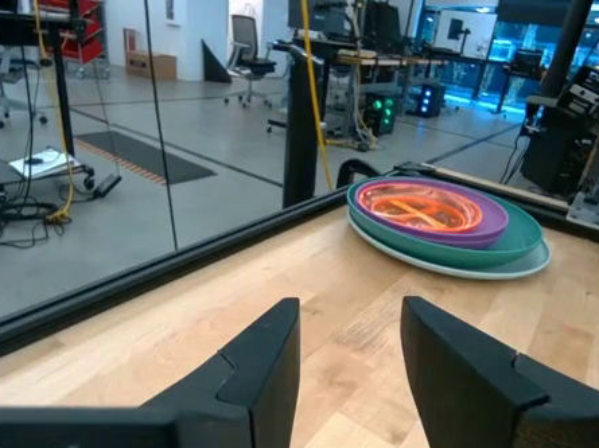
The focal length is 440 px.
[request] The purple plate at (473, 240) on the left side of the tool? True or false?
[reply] false
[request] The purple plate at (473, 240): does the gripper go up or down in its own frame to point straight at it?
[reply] down
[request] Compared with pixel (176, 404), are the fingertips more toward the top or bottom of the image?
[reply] top
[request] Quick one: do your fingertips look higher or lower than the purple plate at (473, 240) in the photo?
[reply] lower
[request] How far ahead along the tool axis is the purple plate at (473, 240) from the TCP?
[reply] 0.370 m
